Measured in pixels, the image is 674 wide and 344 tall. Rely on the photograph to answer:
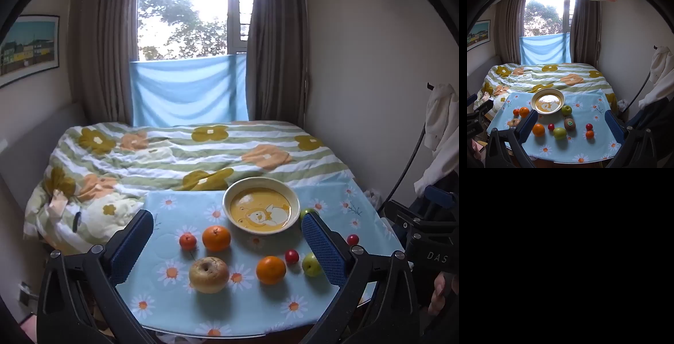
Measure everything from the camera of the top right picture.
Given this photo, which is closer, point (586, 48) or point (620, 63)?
point (620, 63)

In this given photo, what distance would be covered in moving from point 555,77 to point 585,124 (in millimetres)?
805

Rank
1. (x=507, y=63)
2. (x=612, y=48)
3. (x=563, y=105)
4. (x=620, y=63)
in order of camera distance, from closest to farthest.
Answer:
(x=563, y=105), (x=620, y=63), (x=612, y=48), (x=507, y=63)

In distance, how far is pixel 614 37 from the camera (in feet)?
2.687

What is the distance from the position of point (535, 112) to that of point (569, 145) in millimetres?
259

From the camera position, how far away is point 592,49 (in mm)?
1395

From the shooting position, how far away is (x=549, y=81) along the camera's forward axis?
940 mm

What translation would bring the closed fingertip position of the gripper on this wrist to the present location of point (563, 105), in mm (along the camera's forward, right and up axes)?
(312, -42, -58)

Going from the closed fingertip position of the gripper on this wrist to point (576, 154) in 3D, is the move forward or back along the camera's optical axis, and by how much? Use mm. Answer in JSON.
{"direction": "forward", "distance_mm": 101}

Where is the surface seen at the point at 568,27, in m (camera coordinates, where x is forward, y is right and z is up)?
(1.245, -0.055, 1.214)

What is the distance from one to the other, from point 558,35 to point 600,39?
81.1cm

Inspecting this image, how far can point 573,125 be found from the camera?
1.027 feet

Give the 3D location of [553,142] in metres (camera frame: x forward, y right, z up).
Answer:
(0.271, -0.071, -0.225)

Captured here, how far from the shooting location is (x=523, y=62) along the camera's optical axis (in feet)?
4.945

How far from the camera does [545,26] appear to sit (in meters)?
1.182

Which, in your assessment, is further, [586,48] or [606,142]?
[586,48]

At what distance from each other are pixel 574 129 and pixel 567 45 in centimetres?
155.5

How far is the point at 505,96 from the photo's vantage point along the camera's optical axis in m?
0.675

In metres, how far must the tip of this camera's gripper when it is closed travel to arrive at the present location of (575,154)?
0.245

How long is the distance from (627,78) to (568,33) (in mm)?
1330

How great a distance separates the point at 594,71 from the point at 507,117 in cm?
121.0

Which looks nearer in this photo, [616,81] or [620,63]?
[620,63]

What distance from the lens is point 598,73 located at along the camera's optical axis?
3.623 ft

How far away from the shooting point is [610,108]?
40.2 cm

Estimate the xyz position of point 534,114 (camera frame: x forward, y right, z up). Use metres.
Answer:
(0.099, -0.051, -0.037)

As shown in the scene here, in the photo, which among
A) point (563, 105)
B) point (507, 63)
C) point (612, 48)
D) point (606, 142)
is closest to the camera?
point (606, 142)

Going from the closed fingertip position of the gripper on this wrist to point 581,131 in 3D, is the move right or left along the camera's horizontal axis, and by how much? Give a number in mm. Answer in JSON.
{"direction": "right", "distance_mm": 45}
